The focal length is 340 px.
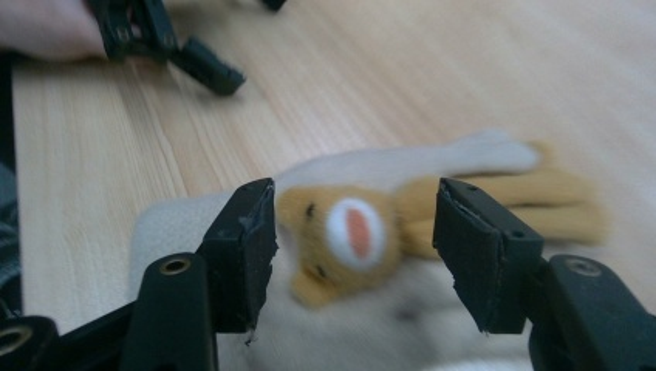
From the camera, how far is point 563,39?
232mm

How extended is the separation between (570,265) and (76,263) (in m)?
0.21

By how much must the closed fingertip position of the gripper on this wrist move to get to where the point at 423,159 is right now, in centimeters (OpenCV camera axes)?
(4.4, -2.0, 7.3)

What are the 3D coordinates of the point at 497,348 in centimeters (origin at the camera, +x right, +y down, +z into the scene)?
(6.4, 6.1, 12.5)

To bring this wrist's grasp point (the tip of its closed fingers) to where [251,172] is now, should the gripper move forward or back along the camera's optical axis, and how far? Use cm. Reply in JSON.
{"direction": "forward", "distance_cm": 8.2}

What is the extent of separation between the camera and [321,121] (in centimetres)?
21.1

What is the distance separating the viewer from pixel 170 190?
19.0 centimetres

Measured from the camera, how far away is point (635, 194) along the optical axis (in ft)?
0.56

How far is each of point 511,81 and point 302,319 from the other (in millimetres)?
192

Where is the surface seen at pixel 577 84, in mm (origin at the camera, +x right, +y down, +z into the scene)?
(158, -64, 210)

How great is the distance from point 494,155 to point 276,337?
0.469ft

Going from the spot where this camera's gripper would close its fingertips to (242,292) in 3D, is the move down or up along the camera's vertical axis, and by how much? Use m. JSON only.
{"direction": "down", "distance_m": 0.016}

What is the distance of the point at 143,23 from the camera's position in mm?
188

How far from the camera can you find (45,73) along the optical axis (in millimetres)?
238

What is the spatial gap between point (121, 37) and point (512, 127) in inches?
8.84

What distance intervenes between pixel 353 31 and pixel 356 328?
8.09 inches

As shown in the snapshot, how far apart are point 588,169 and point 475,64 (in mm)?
95

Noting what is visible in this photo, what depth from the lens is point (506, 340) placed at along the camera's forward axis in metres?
0.12

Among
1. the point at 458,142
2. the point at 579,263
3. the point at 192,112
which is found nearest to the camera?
the point at 579,263

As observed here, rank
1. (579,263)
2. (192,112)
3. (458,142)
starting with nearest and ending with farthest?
(579,263) < (458,142) < (192,112)

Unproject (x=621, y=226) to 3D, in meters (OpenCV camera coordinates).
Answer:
(0.142, 0.020, 0.161)

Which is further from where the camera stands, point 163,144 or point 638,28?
point 638,28

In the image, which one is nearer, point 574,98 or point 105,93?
point 574,98

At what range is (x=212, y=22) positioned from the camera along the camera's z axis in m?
0.26

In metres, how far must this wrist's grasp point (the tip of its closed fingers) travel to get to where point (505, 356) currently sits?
0.08

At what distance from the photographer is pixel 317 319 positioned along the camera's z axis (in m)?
0.15

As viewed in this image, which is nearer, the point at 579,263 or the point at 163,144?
the point at 579,263
